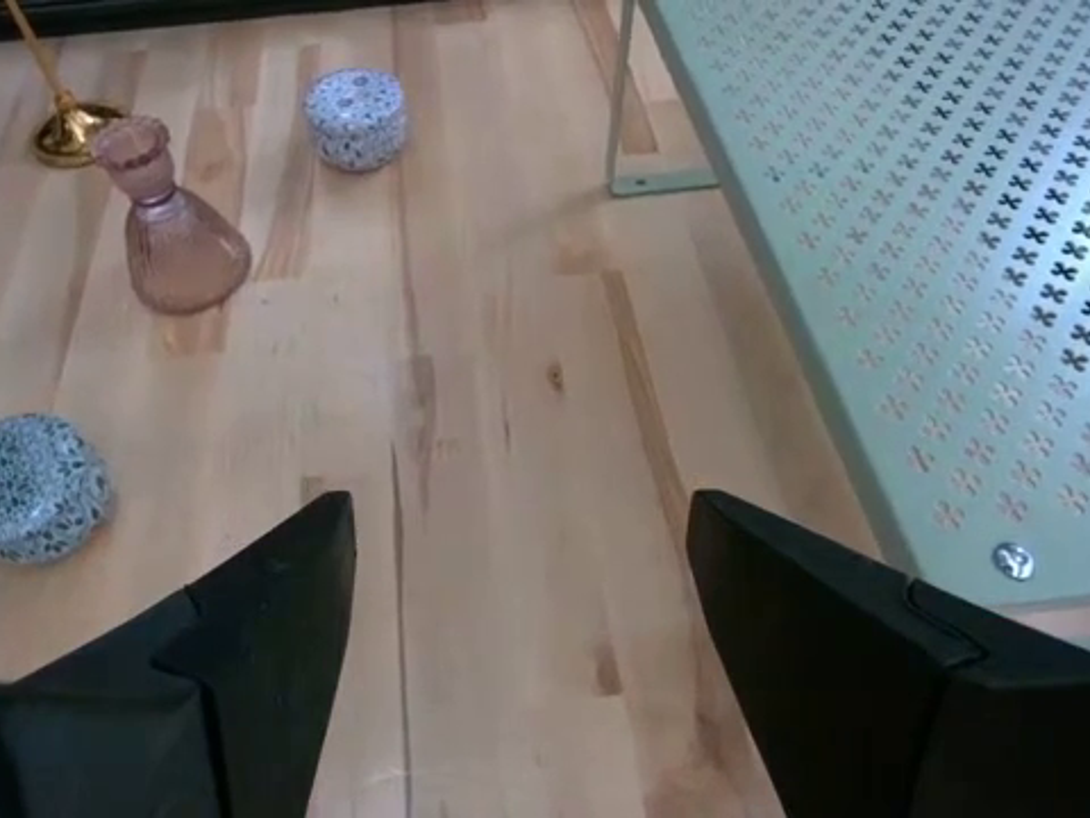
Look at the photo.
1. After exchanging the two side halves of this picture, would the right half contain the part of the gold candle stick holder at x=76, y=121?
Yes
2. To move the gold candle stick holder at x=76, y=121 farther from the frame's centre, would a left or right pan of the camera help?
Right
